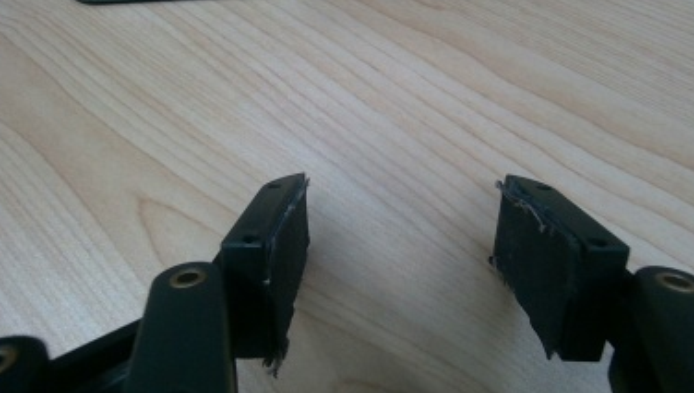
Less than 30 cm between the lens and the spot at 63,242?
yep
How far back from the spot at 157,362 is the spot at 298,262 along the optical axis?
3.6 cm
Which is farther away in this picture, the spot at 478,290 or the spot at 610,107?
the spot at 610,107
